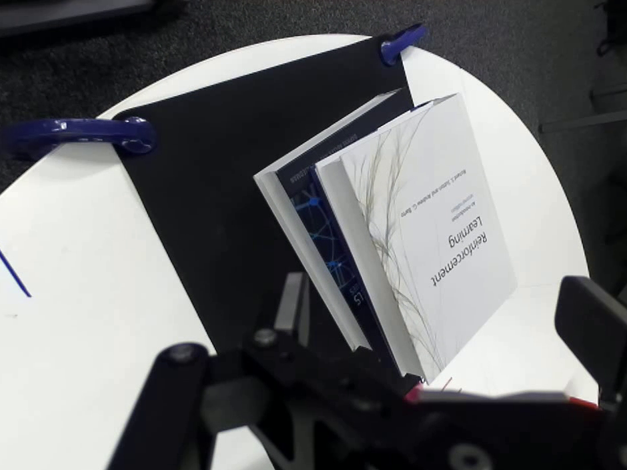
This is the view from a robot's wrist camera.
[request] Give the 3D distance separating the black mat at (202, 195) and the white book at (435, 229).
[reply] Roughly 8.7 inches
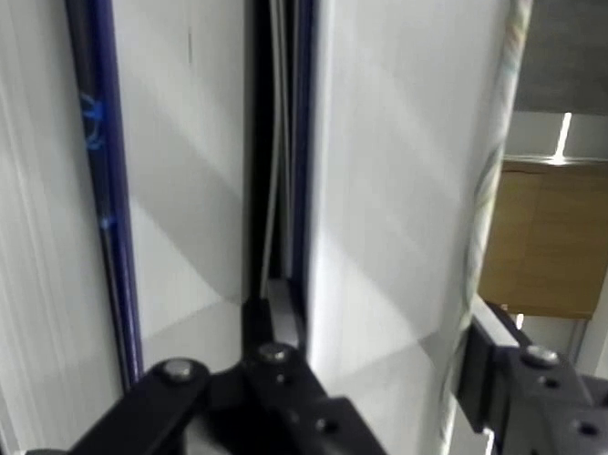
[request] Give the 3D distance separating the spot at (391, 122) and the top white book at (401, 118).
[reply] Roughly 0.1 inches
